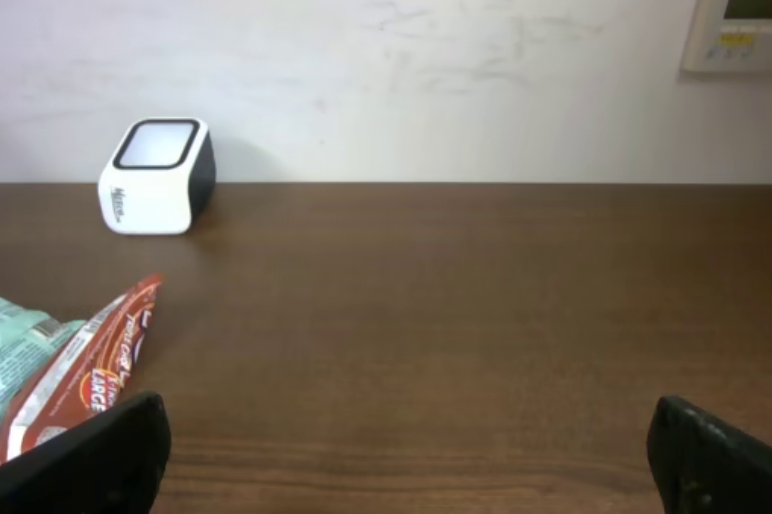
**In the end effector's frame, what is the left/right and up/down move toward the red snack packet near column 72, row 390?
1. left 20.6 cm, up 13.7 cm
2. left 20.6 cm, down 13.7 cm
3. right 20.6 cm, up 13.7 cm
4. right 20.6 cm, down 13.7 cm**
2.

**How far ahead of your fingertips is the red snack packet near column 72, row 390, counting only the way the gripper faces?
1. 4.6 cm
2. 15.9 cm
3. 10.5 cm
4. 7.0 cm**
2.

